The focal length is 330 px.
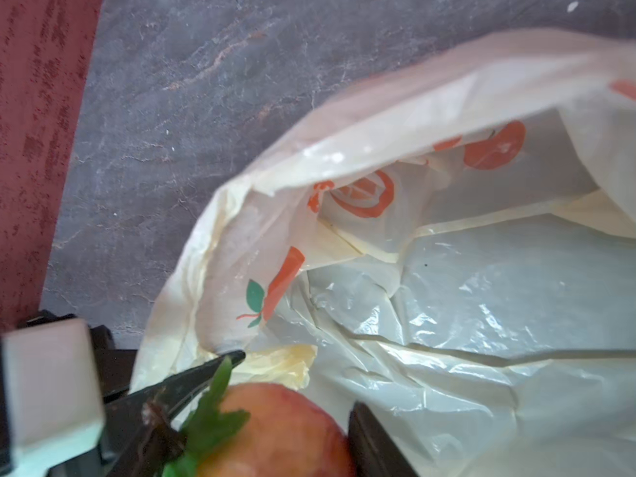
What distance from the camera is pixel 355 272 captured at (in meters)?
0.32

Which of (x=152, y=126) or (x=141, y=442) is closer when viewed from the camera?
(x=141, y=442)

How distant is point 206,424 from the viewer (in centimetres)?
8.0

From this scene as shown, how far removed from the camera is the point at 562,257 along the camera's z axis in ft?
0.91

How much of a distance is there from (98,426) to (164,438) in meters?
0.02

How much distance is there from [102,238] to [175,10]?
1.126 feet

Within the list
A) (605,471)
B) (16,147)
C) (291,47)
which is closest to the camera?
(605,471)

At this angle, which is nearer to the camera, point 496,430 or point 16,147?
point 496,430

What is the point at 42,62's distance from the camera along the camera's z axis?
502mm

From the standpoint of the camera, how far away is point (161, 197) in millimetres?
422

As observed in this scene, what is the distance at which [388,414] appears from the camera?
29.7 centimetres

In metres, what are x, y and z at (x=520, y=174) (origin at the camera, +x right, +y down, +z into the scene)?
(0.153, -0.047, 0.292)

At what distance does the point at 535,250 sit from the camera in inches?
11.13

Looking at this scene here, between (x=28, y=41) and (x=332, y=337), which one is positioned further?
(x=28, y=41)

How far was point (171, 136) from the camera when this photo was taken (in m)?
0.43

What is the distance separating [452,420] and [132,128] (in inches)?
20.40

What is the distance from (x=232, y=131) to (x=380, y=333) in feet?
0.90

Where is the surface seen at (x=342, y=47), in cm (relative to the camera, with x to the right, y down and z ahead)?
(2.2, -18.9, 35.7)

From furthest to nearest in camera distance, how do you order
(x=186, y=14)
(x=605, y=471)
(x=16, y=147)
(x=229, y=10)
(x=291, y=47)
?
(x=16, y=147) → (x=186, y=14) → (x=229, y=10) → (x=291, y=47) → (x=605, y=471)

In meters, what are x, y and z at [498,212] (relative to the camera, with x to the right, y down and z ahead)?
(0.138, -0.020, 0.294)

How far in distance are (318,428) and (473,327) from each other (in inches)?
9.31

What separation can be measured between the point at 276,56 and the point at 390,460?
1.319 feet

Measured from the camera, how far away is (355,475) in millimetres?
86
